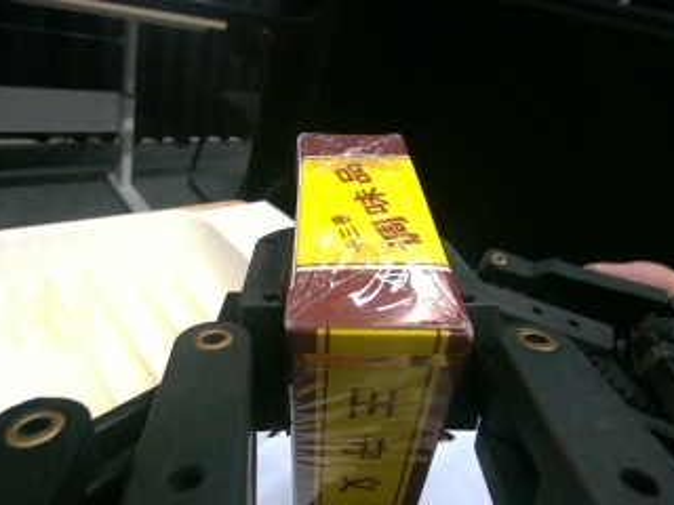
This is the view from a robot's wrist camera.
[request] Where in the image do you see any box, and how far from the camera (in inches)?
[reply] (371, 261), 3.1 inches
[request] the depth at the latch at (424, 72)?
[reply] Not in frame.
